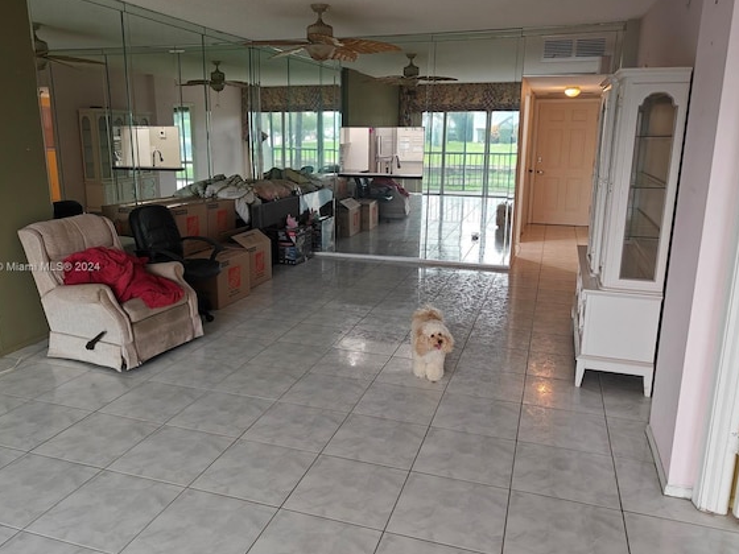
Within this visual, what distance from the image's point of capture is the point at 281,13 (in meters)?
4.88

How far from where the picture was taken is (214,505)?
2307mm

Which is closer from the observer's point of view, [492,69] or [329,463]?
[329,463]

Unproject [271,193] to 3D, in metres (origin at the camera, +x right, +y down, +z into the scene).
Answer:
(-1.12, -0.95, 6.39)

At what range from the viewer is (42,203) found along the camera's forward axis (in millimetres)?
3926

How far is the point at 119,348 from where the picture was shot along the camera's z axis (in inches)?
137

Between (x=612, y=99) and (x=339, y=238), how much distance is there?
436 cm

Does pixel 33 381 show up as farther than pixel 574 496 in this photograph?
Yes

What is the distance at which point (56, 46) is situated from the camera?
163 inches

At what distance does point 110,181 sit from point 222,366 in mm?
2131

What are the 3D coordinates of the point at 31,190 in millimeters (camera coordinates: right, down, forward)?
(-2333, -596, 3830)

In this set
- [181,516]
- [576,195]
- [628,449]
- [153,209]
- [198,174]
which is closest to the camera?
[181,516]

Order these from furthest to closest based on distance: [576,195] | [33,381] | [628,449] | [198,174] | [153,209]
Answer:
[576,195] > [198,174] > [153,209] > [33,381] > [628,449]

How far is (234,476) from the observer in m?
2.50

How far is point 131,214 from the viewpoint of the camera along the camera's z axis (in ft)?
13.9

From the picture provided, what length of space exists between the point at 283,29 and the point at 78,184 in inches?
102

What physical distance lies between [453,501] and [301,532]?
64 cm

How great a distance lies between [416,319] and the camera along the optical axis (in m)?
3.67

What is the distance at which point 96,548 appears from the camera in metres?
2.06

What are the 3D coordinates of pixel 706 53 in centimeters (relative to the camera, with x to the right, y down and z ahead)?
(141, -94, 240)

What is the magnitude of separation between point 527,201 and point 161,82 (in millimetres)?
5592

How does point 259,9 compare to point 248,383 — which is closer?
point 248,383

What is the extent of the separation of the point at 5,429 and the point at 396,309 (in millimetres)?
2989
